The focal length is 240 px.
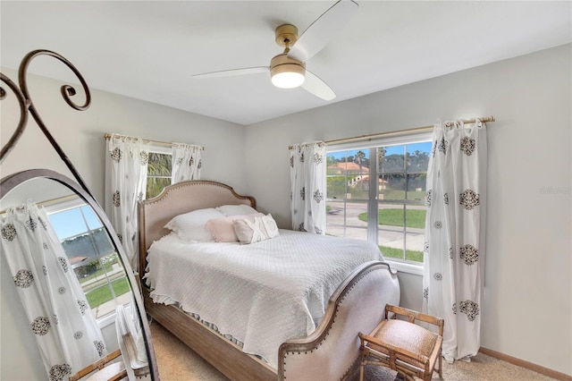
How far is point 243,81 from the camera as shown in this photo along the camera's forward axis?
90.5 inches

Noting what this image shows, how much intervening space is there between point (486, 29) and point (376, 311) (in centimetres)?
206

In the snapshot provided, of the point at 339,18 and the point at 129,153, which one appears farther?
the point at 129,153

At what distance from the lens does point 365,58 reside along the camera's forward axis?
1.90 meters

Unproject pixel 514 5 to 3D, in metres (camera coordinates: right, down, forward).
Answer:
(1.28, -1.03, 1.35)

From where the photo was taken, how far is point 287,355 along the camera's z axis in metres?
1.27

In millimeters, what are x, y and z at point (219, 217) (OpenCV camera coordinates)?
(-758, 310, 2742)

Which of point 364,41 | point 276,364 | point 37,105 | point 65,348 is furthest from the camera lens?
point 37,105

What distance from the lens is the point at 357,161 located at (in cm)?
285

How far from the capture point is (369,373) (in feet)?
6.01

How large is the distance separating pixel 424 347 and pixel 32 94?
3581mm

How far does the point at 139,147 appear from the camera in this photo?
8.50ft

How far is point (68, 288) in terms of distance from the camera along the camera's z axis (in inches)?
27.1

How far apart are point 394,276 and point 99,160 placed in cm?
311

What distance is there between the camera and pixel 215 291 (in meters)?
1.79

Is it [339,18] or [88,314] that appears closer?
[88,314]

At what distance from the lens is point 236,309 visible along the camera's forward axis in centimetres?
165

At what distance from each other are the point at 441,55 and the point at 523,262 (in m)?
1.73

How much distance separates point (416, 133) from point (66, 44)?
290 cm

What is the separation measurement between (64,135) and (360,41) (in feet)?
8.73

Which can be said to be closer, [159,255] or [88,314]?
[88,314]

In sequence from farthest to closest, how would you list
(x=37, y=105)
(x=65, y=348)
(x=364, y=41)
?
(x=37, y=105), (x=364, y=41), (x=65, y=348)

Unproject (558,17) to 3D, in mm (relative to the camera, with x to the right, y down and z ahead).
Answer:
(1644, -1044, 1455)
